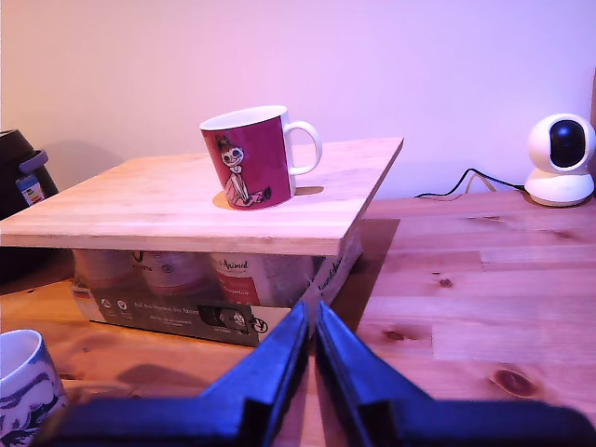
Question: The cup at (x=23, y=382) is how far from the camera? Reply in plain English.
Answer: Roughly 11.6 inches.

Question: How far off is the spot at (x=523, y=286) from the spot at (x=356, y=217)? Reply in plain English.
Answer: Best guess: 8.8 inches.

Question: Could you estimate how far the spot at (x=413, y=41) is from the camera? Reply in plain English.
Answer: Roughly 23.9 inches from the viewpoint.

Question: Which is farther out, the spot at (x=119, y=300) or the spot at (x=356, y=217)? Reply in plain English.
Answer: The spot at (x=119, y=300) is the more distant one.

